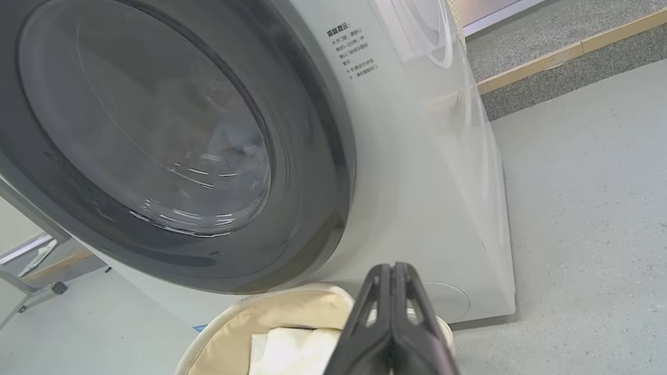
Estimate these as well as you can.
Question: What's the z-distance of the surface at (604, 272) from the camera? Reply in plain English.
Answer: The surface at (604, 272) has a depth from the camera of 0.526 metres.

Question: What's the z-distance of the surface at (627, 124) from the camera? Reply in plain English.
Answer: The surface at (627, 124) has a depth from the camera of 0.736 metres.

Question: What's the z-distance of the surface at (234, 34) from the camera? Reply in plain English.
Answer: The surface at (234, 34) has a depth from the camera of 0.349 metres.

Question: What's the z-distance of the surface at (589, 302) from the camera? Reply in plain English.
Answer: The surface at (589, 302) has a depth from the camera of 0.505 metres.

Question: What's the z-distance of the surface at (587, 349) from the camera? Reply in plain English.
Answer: The surface at (587, 349) has a depth from the camera of 0.458 metres.

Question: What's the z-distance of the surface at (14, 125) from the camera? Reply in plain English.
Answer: The surface at (14, 125) has a depth from the camera of 0.531 metres.

